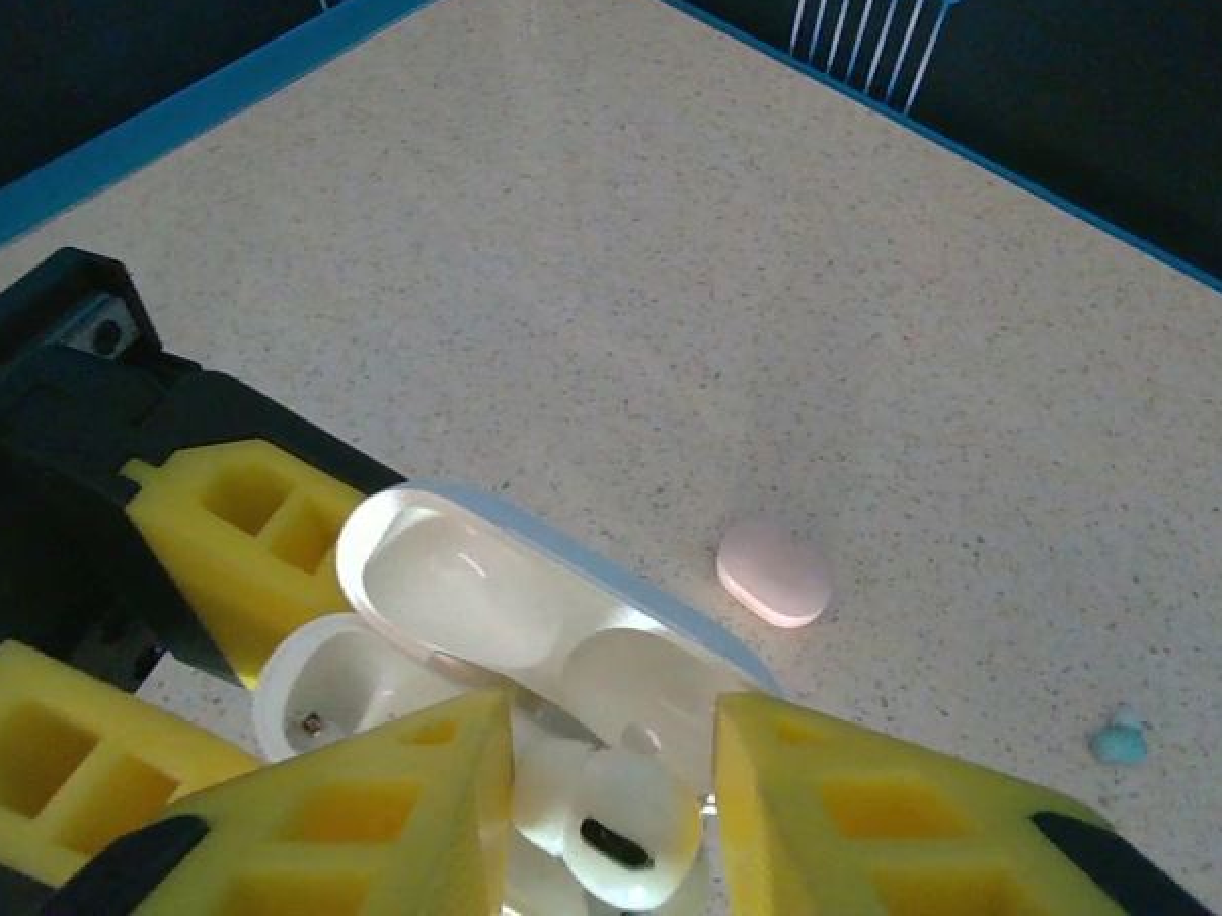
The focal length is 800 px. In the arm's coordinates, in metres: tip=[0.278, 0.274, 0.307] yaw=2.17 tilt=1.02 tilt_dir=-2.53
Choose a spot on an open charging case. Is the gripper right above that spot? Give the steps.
Open charging case: pixel (454, 592)
Going straight down, the gripper lands at: (610, 732)
Gap right in the image ≈ -0.018 m
Gap up in the image ≈ 0.014 m
Image right, in the arm's axes = (cos(yaw), sin(yaw)) = (cos(2.17), sin(2.17)) = (-0.564, 0.826)
Image up, in the arm's axes = (-sin(yaw), cos(yaw)) = (-0.826, -0.564)
Move = gap right · image right + gap up · image up = -0.018 · (-0.564, 0.826) + 0.014 · (-0.826, -0.564) = (-0.001, -0.023) m
Goal = tip + move = (0.278, 0.274) + (-0.001, -0.023) = (0.277, 0.251) m
Length of the move = √((-0.001)² + (-0.023)²) = 0.023 m
Lined up (within 0.02 m)? 0.023 ≥ 0.02, so no
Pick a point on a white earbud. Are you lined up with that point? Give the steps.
White earbud: pixel (625, 840)
Going straight down, the gripper lands at: (610, 732)
Gap right in the image ≈ 0.002 m
Gap up in the image ≈ -0.012 m
Image right, in the arm's axes = (cos(yaw), sin(yaw)) = (cos(2.17), sin(2.17)) = (-0.564, 0.826)
Image up, in the arm's axes = (-sin(yaw), cos(yaw)) = (-0.826, -0.564)
Move = gap right · image right + gap up · image up = 0.002 · (-0.564, 0.826) + (-0.012) · (-0.826, -0.564) = (0.009, 0.008) m
Goal = tip + move = (0.278, 0.274) + (0.009, 0.008) = (0.287, 0.282) m
Length of the move = √(0.009² + 0.008²) = 0.012 m
Lined up (within 0.02 m)? 0.012 < 0.02, so yes
